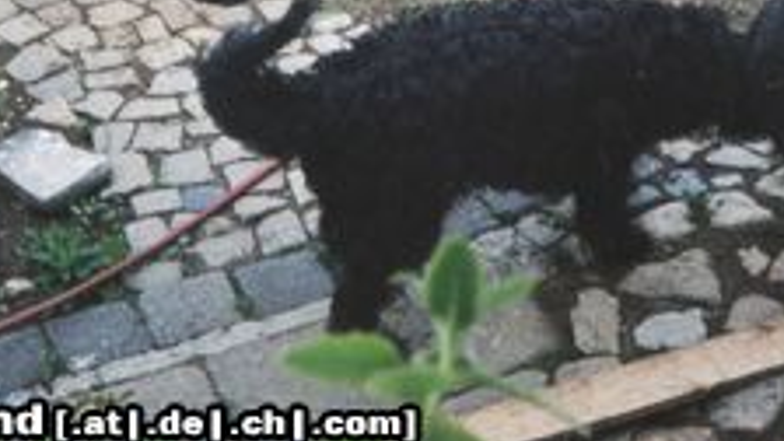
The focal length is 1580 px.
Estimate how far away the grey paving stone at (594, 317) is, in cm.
463.7
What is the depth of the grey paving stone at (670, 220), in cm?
500.0
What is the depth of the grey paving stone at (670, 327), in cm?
460.9
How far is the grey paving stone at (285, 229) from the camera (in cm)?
507.0
